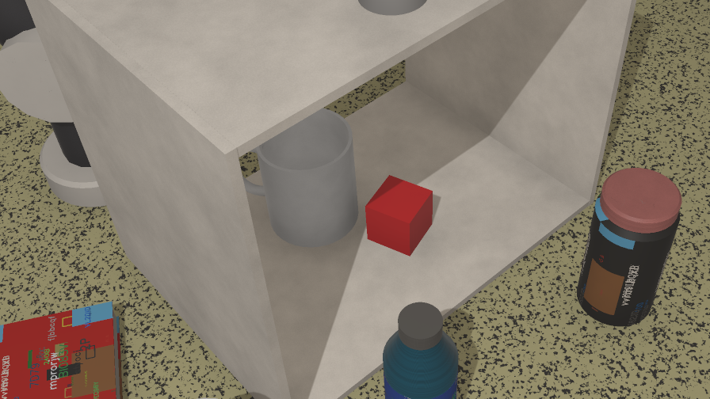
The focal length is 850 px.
Question: Find the distance between the bottle at (420, 356) and the camera.
Options: 22.4 in | 42.9 in
Answer: 22.4 in

Question: How far does the mug at (311, 193) sit from the bottle at (420, 356)?
Options: 2.9 in | 8.6 in | 5.0 in | 1.7 in
Answer: 8.6 in

Question: Give me the range from the camera to point (451, 293).
Options: 41.2 in | 29.4 in | 20.9 in
Answer: 29.4 in

Question: I'm trying to figure out if point (74, 131) or the jar at (628, 245) is closer to the camera. Which?
Options: point (74, 131) | the jar at (628, 245)
Answer: the jar at (628, 245)

Question: Which is nearer to the camera, would you say: point (314, 353) or point (495, 103)?
Options: point (314, 353) | point (495, 103)
Answer: point (314, 353)

Question: Which is nearest the camera out of point (658, 32) and the mug at (311, 193)?
Options: point (658, 32) | the mug at (311, 193)
Answer: the mug at (311, 193)

Question: What is the distance between the jar at (628, 245) and point (492, 291), measured point to point?
Options: 12.2 in | 2.8 in | 25.6 in | 5.9 in
Answer: 5.9 in

